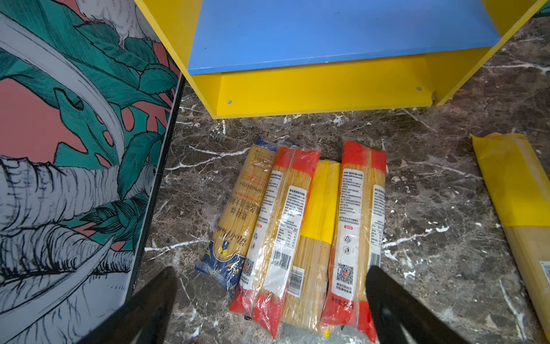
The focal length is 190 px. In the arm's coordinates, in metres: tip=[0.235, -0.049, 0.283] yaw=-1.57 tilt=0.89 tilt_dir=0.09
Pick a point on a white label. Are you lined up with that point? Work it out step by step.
White label: at (278, 273)
Where the gripper would land, going straight down: (286, 263)
Offset right in the image ≈ -0.014 m
Offset up in the image ≈ -0.013 m
Image right, in the arm's axes = (cos(yaw), sin(yaw)) = (cos(-1.57), sin(-1.57)) = (0.001, -1.000)
Image up, in the arm's axes = (-sin(yaw), cos(yaw)) = (1.000, 0.001)
Move = offset right × image right + offset up × image up = -0.014 × (0.001, -1.000) + (-0.013) × (1.000, 0.001) = (-0.013, 0.014) m
Goal = tip + move = (0.235, -0.049) + (-0.013, 0.014) = (0.222, -0.035) m
Distance to move = √((-0.013)² + 0.014²) = 0.019 m
Lined up (within 0.02 m)? 0.019 < 0.02, so yes
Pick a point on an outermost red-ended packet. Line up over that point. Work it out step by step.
Outermost red-ended packet: at (356, 251)
Where the gripper would land, going straight down: (286, 263)
Offset right in the image ≈ 0.109 m
Offset up in the image ≈ 0.015 m
Image right, in the arm's axes = (cos(yaw), sin(yaw)) = (cos(-1.57), sin(-1.57)) = (0.001, -1.000)
Image up, in the arm's axes = (-sin(yaw), cos(yaw)) = (1.000, 0.001)
Move = offset right × image right + offset up × image up = 0.109 × (0.001, -1.000) + 0.015 × (1.000, 0.001) = (0.015, -0.109) m
Goal = tip + move = (0.235, -0.049) + (0.015, -0.109) = (0.250, -0.158) m
Distance to move = √(0.015² + (-0.109)²) = 0.110 m
Lined up before the move (within 0.02 m)? 0.110 ≥ 0.02, so no
